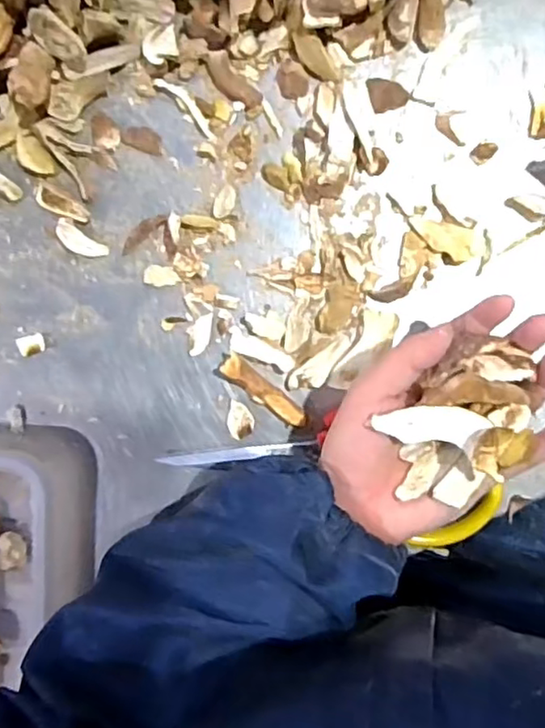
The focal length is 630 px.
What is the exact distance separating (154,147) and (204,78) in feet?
0.162

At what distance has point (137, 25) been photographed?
35.9 cm

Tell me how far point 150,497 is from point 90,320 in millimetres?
115

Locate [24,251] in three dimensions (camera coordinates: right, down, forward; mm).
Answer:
(-149, -67, 377)

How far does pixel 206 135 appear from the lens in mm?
371

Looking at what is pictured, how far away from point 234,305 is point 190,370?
4.7cm

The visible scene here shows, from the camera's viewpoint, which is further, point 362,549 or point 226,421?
point 226,421

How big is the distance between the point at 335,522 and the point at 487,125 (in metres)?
0.243

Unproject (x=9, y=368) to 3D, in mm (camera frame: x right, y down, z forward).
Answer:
(-163, 3, 385)

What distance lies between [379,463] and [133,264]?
18.7cm

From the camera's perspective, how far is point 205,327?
373 mm

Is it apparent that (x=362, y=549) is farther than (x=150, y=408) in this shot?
No

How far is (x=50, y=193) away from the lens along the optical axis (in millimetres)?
370

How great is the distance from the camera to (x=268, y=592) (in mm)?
311

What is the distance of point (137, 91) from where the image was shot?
0.370 meters

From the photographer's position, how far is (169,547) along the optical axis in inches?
12.72

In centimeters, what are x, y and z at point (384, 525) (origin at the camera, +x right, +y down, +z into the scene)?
(5.5, 8.0, 30.8)

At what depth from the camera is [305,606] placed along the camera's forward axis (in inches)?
12.24

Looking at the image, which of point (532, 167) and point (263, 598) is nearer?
point (263, 598)

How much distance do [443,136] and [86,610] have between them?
33.3cm

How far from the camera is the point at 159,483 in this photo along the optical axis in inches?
15.11
